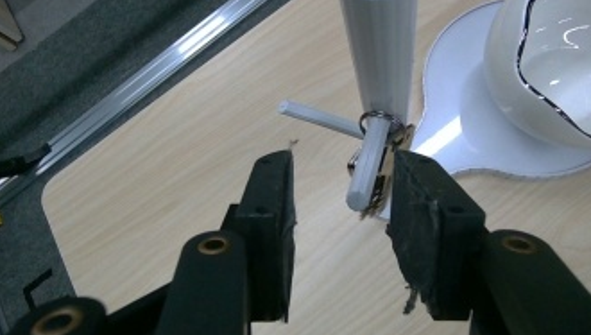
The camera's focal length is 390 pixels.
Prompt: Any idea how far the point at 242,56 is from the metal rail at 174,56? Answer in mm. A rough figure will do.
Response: 1015 mm.

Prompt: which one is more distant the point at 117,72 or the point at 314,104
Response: The point at 117,72.

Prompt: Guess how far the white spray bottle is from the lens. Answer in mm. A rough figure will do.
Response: Not in this picture.

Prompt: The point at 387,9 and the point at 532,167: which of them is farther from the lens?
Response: The point at 532,167.

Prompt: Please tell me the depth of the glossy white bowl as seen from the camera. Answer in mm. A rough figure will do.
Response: 314 mm.

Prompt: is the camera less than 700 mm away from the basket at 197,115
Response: Not in frame.

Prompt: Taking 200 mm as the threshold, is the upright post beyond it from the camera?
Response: Nope.

